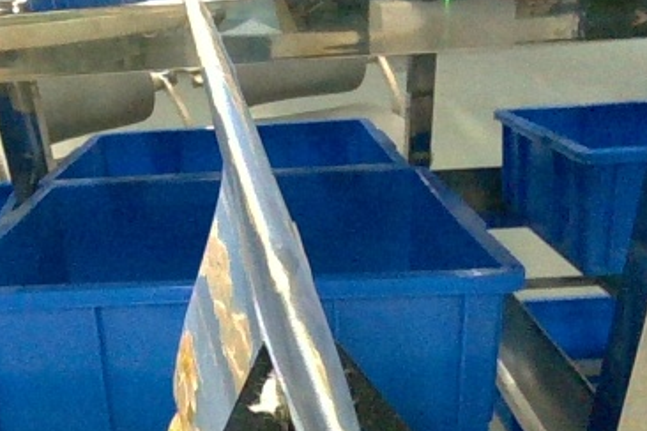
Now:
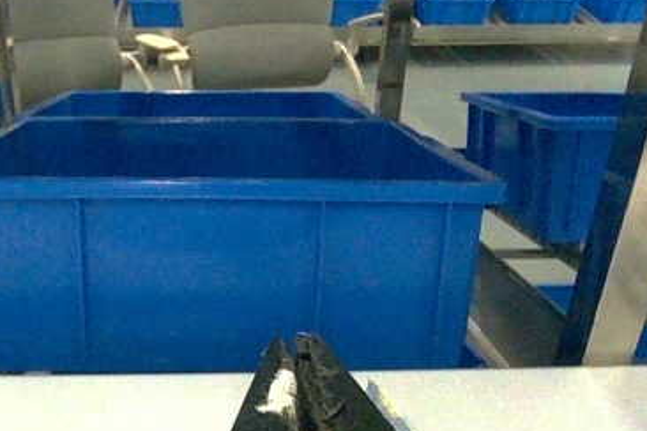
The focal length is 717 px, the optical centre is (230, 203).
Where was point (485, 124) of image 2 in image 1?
[519, 147]
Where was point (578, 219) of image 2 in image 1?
[619, 254]
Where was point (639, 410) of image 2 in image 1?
out of view
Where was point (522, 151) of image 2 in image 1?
[557, 181]
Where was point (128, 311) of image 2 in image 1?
[151, 407]
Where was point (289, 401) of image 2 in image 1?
on the gripper
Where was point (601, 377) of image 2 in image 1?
out of view
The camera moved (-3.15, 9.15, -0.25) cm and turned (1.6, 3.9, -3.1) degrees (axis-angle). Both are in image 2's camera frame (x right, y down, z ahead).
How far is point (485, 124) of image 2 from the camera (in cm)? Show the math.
Match in image 1: (519, 147)
Lens distortion: small
Corrected for the turn = (519, 147) rotated by (-1.6, -3.9, 3.1) degrees = (465, 182)
Disparity in y = 182 - 124 = 58 px
Pixels from centre = 182 - 203 = -21 px
Depth = (focal length × move down - pixels from centre × move ahead) / disparity = (717 × 9.15 - (-21) × (-0.25)) / 58 = (6560.55 - 5.25) / 58 = 6555.3 / 58 = 113.0 cm
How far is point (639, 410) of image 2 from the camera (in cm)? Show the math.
Match in image 1: out of view, so can't triangulate
Depth ≈ 48.4 cm
